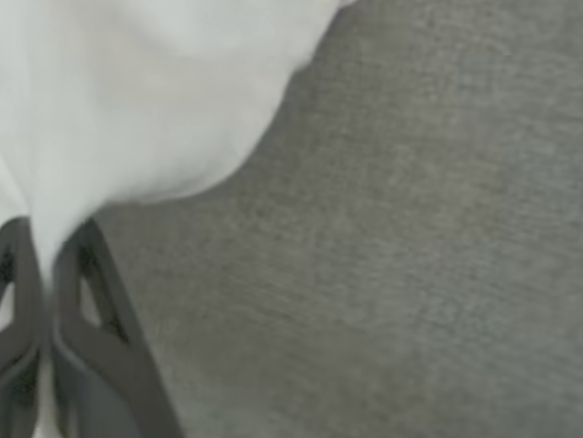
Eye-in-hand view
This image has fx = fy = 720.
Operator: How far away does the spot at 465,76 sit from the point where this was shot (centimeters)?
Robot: Maybe 18.0 cm.
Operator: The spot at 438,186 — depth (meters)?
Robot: Roughly 0.180 m.
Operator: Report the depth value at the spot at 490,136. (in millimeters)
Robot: I'd estimate 179 mm.
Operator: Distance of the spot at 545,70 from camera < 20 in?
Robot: Yes
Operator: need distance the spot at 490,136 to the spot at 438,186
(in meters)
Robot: Straight line: 0.015 m.
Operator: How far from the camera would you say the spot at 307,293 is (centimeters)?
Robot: That's 18.2 cm.
